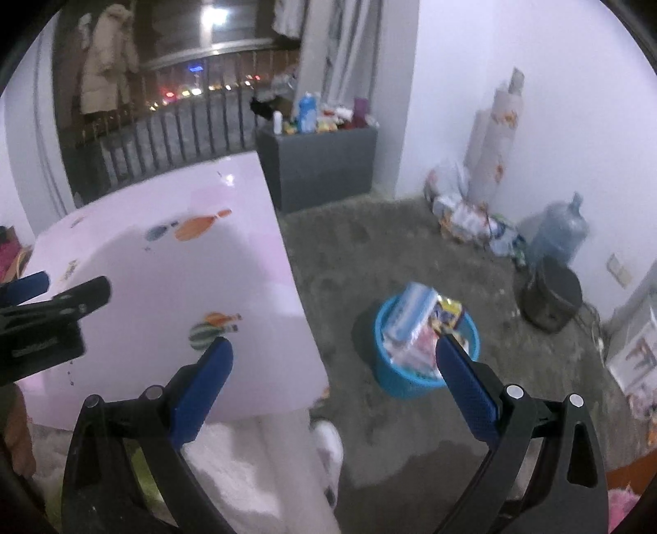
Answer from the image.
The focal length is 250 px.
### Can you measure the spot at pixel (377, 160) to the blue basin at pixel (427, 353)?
around 122.3cm

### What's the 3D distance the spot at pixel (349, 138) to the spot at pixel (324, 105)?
around 30.7cm

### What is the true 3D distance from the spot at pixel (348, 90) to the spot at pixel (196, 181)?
around 123.0cm

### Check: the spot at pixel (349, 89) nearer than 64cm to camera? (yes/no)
no

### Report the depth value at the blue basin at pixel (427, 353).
around 48.6cm

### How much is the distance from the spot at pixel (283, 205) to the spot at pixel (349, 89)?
around 83.1cm

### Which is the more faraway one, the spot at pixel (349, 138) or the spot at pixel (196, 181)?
the spot at pixel (349, 138)

